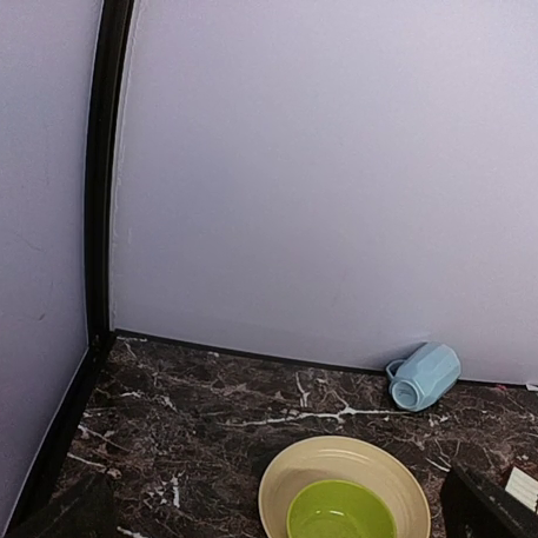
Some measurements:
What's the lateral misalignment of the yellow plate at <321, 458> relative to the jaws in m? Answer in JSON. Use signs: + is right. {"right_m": 0.058}
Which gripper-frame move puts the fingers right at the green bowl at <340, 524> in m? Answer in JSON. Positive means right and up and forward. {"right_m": 0.070, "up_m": -0.297, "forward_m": 0.175}
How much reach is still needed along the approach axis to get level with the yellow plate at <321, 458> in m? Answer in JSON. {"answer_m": 0.269}
